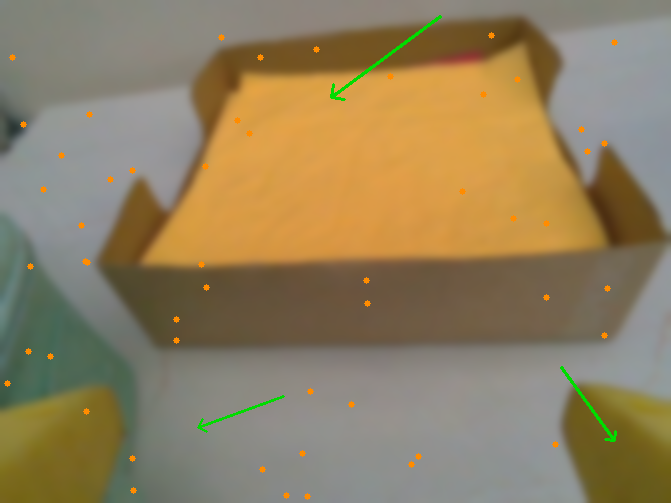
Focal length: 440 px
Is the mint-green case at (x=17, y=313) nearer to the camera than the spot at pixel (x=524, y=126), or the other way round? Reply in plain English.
The mint-green case at (x=17, y=313), it seems.
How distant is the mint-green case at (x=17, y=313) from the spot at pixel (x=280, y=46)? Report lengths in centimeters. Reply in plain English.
Straight line: 24.8cm.
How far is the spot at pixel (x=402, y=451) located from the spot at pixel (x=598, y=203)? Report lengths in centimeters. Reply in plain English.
Close to 13.5cm.
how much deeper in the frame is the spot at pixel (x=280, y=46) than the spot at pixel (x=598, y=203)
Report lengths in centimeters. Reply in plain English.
Just about 11.1cm.
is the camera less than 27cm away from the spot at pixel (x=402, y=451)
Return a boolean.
true
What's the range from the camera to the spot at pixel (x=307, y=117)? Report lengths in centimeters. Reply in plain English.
28.2cm.
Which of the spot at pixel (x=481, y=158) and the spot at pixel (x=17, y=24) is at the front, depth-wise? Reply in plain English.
The nearer one is the spot at pixel (x=481, y=158).
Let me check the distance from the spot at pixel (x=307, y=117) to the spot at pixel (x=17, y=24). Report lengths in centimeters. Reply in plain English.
Straight line: 30.0cm.
